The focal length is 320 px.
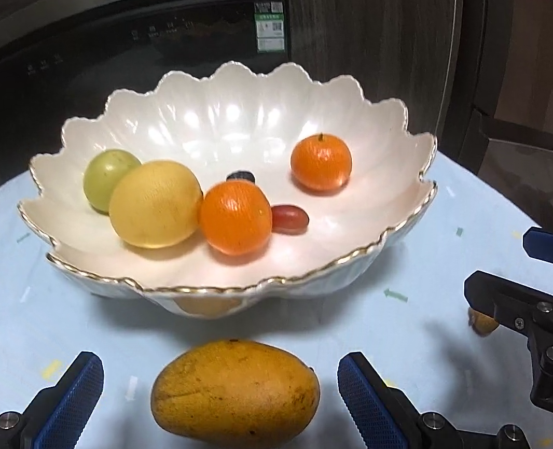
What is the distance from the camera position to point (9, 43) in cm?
32.1

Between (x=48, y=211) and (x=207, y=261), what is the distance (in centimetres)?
10.8

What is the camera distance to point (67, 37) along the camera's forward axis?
357 mm

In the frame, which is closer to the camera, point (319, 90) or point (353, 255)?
point (353, 255)

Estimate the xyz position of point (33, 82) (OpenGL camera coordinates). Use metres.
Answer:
(-0.384, 0.260, -0.385)

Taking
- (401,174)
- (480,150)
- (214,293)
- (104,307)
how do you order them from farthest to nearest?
1. (480,150)
2. (401,174)
3. (104,307)
4. (214,293)

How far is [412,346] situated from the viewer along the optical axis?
0.160m

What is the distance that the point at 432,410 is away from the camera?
0.131m

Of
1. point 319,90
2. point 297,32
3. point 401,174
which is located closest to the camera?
point 401,174

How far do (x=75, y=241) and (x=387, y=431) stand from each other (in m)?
0.181

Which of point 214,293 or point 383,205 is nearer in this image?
point 214,293

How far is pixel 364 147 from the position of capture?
258 millimetres

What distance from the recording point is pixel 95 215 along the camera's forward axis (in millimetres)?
207

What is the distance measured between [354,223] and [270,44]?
0.370 meters

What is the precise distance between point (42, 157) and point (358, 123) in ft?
0.847

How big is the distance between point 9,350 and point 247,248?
17.0cm

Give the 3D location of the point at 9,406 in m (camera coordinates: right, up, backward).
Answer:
(-0.150, -0.101, -0.112)

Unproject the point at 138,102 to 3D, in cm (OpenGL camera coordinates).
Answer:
(-12.9, 12.4, -27.8)

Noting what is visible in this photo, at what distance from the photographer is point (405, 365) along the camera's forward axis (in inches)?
5.96

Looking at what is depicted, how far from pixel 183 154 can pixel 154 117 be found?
49 mm

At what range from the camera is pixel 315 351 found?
0.159 meters

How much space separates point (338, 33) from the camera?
449mm

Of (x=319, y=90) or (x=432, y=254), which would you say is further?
(x=319, y=90)
